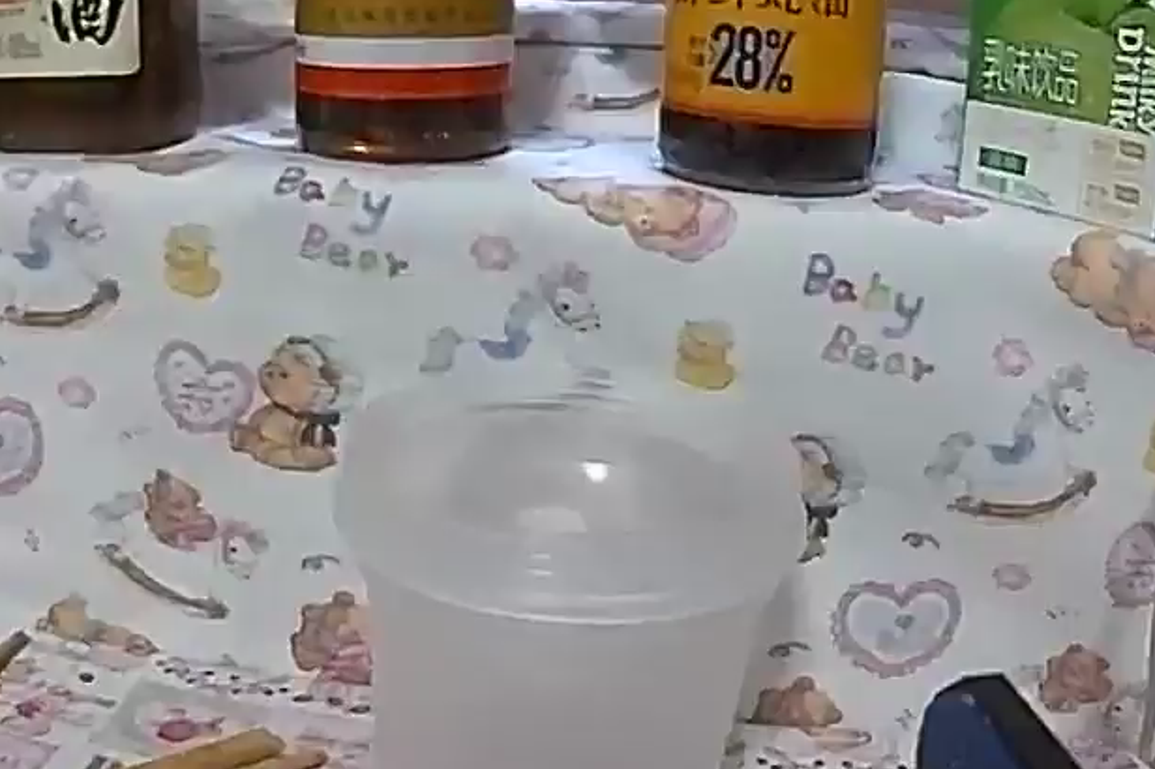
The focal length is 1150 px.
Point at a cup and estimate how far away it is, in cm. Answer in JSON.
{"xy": [561, 659], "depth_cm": 19.6}
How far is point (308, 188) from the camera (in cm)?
28.1
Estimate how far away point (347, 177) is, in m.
0.283
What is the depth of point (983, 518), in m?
0.270
